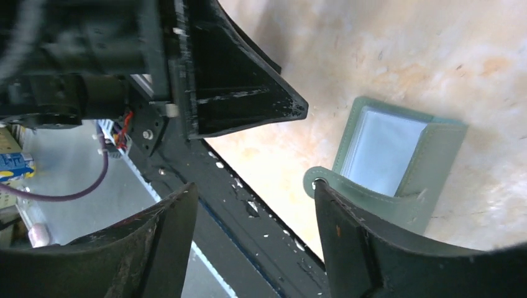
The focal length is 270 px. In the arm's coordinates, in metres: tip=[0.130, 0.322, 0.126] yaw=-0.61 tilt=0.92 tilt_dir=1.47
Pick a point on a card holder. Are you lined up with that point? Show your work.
Card holder: pixel (399, 146)
Going straight down, the gripper lands at: (327, 163)
Error right in the picture ≈ 0.061 m
Error up in the picture ≈ 0.019 m
Picture right, in the arm's axes = (cos(yaw), sin(yaw)) = (cos(-0.61), sin(-0.61)) = (0.820, -0.573)
Picture up, in the arm's axes = (-sin(yaw), cos(yaw)) = (0.573, 0.820)
Move = error right × picture right + error up × picture up = 0.061 × (0.820, -0.573) + 0.019 × (0.573, 0.820) = (0.061, -0.019) m
Goal = tip + move = (0.130, 0.322) + (0.061, -0.019) = (0.191, 0.303) m
Length of the move = √(0.061² + (-0.019)²) = 0.064 m
Lined up (within 0.02 m)? 0.064 ≥ 0.02, so no
